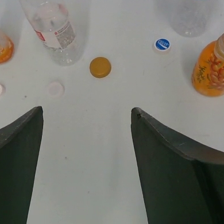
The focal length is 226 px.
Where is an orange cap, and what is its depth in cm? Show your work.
Position in the image: (100, 67)
Edge pixels: (89, 67), (111, 67)
Size in the image = 111 − 89 = 22 px
True size ≈ 4.0 cm
Depth = focal length × true size / size in the image = 226 × 4.0 / 22 = 41.1 cm
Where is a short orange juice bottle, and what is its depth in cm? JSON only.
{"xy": [221, 63], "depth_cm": 29.8}
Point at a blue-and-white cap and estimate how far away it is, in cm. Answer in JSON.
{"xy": [162, 44], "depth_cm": 41.1}
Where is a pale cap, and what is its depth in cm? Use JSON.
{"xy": [54, 88], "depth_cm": 42.5}
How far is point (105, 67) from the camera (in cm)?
41.7
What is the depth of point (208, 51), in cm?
31.5
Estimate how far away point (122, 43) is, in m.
0.444
